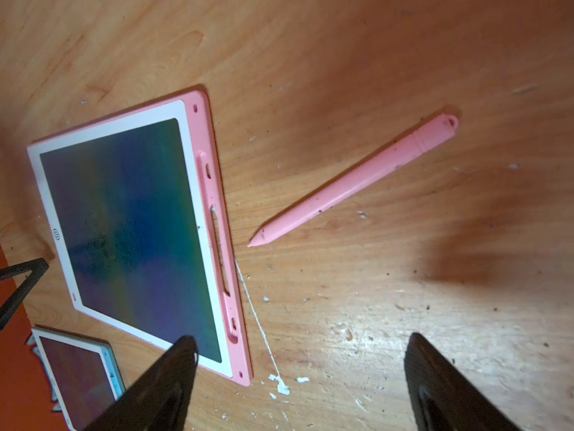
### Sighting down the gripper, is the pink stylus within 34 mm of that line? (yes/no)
no

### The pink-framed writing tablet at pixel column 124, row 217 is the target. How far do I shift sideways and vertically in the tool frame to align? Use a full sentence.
Aligning the claw with the pink-framed writing tablet at pixel column 124, row 217 in the tool frame takes 161 mm left and 21 mm down.

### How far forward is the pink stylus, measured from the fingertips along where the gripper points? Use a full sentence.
Depth-wise, along the approach, the pink stylus lies in front of the fingers by 47 mm.

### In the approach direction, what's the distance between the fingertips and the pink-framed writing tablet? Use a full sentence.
In the pointing direction, the distance still to close between the jaws and the pink-framed writing tablet is 132 mm.

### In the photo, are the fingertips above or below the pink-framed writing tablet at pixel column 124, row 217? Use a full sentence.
In the photo, the fingertips are below the pink-framed writing tablet at pixel column 124, row 217.

